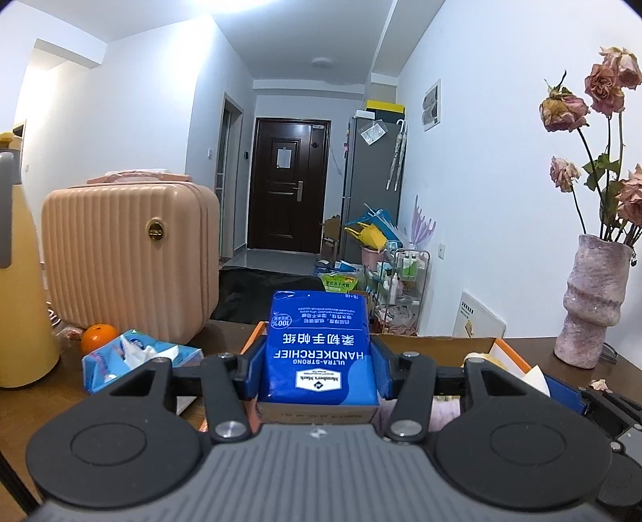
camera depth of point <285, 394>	11 centimetres
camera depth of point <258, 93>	402 centimetres
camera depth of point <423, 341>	37 centimetres
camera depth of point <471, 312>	126 centimetres
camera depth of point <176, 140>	226 centimetres
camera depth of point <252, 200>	457 centimetres
